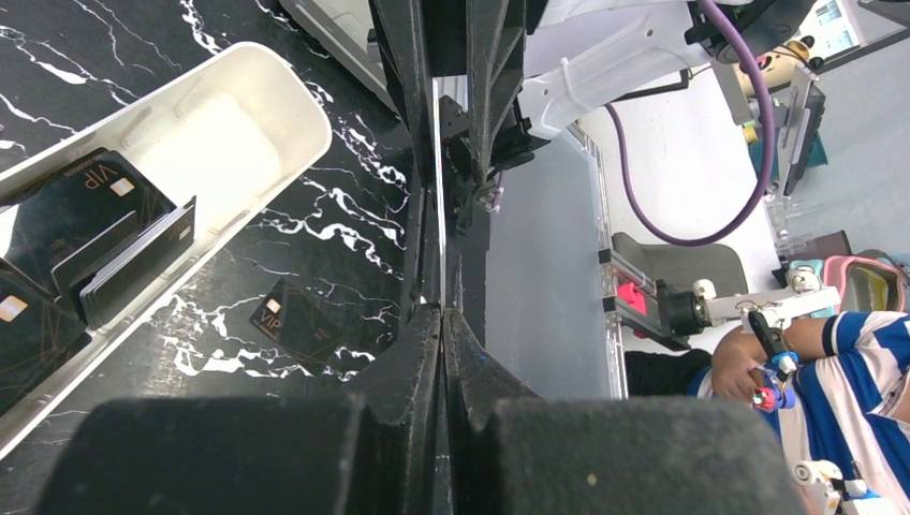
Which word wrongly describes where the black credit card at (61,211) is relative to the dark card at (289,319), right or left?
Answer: Right.
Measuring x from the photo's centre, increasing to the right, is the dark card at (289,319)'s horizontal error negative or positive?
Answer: Negative.
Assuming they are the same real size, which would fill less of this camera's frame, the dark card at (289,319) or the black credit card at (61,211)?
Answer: The dark card.
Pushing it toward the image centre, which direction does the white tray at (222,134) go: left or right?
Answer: Right.
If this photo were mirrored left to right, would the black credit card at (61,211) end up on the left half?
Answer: No.
